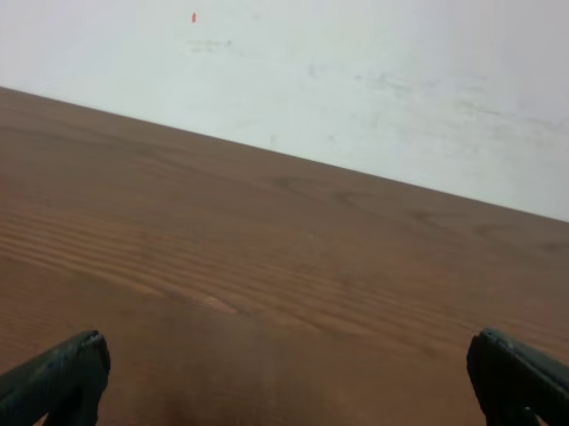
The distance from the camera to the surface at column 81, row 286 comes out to 31.1 cm.
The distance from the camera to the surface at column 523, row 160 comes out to 57.4 cm.
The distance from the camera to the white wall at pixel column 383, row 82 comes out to 54.5 cm.
